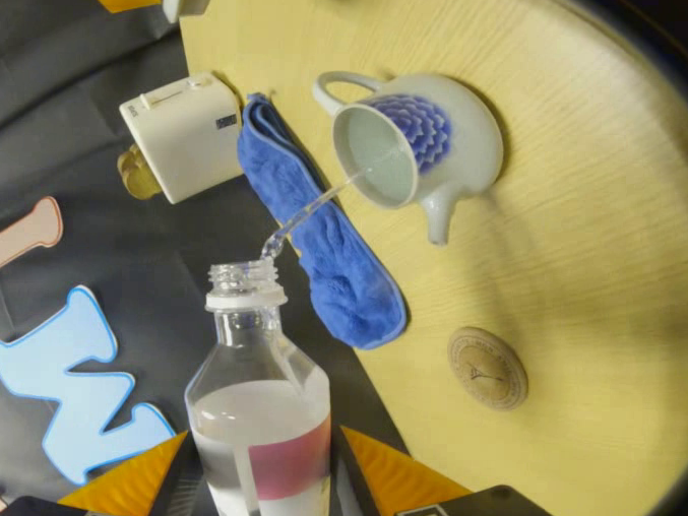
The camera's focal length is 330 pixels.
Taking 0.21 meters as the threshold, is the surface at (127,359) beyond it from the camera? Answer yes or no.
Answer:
Yes.
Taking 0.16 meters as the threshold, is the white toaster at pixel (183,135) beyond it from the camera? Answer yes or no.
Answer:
Yes.
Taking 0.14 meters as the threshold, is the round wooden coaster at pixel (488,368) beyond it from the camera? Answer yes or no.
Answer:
Yes.
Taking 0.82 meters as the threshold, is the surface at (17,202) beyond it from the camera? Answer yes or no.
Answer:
No.
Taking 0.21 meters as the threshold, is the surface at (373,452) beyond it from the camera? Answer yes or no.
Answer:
No.
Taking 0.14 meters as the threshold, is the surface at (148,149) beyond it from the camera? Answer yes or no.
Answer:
Yes.
